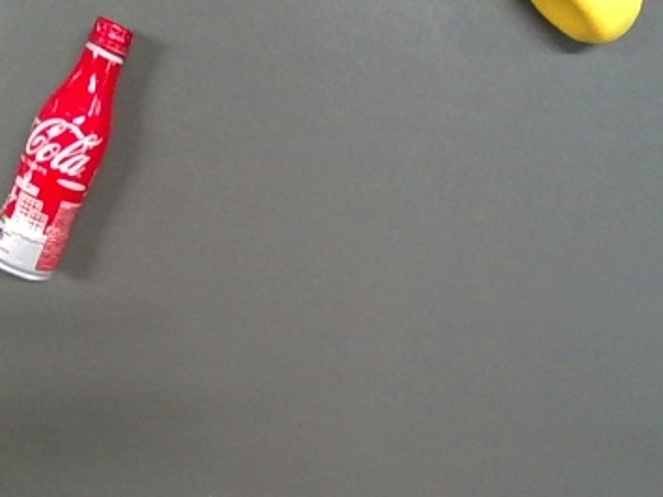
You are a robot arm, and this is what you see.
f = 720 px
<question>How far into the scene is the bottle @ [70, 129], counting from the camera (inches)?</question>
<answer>19.0</answer>
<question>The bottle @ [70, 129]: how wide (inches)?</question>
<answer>1.9</answer>
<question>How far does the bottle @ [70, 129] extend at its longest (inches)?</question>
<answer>7.3</answer>
